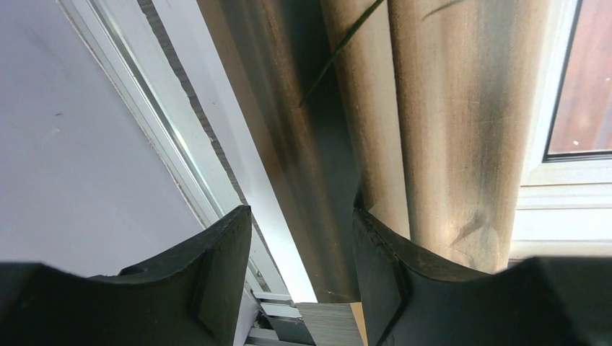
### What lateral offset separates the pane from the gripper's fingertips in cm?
9.8 right

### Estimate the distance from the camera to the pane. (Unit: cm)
10.6

